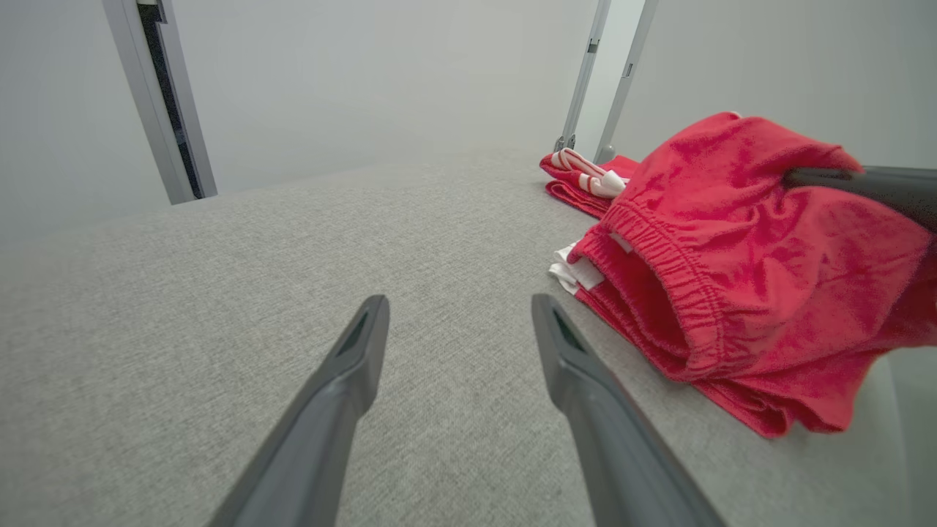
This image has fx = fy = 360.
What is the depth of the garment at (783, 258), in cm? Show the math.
Real span: about 12.2 cm
Edge pixels: (677, 381), (842, 192)
Apparent span = sqrt((842 - 677)^2 + (381 - 192)^2) = 251 px
Depth = focal length * real span / apparent span = 360 * 12.2 / 251 = 17.5 cm
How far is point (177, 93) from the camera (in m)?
0.423
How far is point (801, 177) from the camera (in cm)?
18.7
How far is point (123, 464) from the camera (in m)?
0.106
